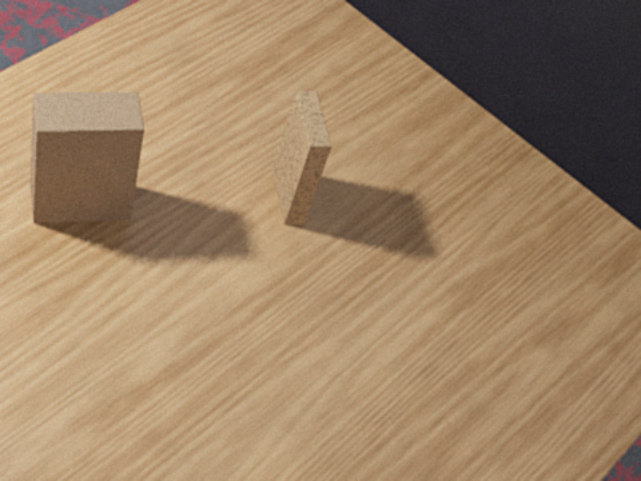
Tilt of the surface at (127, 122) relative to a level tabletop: 1 deg
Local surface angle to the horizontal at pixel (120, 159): 90 deg
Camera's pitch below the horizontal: 51 deg
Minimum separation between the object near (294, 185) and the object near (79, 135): 6.6 inches
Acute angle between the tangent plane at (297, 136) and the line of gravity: 0 deg
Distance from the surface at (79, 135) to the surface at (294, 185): 9.5 inches
